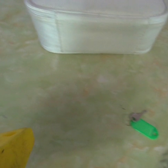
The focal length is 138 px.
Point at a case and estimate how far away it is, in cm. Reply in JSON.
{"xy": [96, 28], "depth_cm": 23.7}
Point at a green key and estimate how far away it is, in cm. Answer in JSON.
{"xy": [144, 127], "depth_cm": 22.5}
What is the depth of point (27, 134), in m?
0.09
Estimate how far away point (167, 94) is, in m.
0.27
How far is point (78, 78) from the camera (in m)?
0.26
